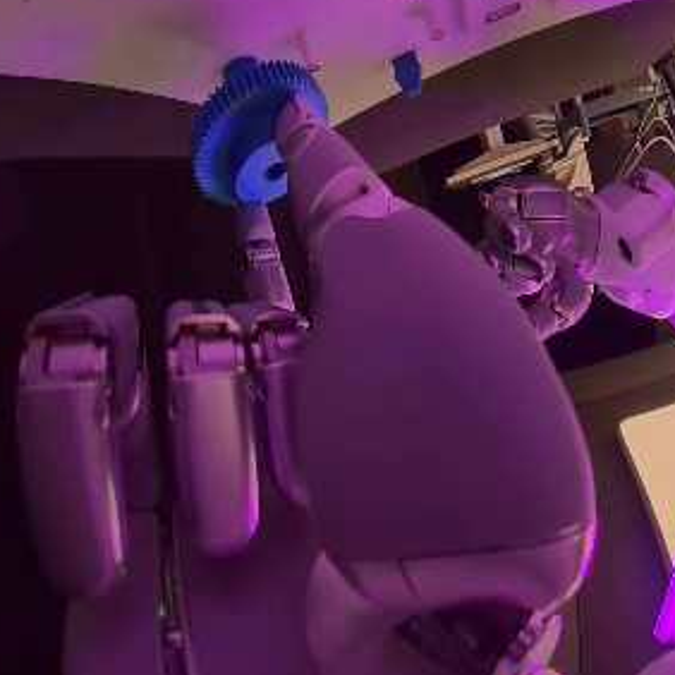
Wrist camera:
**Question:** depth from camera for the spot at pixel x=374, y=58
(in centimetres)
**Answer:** 19.0

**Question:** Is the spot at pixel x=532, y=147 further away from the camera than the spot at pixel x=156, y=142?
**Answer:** yes

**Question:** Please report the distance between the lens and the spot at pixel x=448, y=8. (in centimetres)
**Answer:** 14.5

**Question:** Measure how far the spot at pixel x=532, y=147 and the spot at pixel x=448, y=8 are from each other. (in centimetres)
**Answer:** 143.9

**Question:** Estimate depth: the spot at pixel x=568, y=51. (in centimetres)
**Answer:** 23.9

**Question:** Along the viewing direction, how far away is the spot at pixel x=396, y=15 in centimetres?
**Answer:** 14.5

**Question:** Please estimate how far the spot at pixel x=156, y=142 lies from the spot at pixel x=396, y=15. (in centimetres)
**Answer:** 19.1

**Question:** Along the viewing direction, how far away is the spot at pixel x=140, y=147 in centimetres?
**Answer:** 20.2

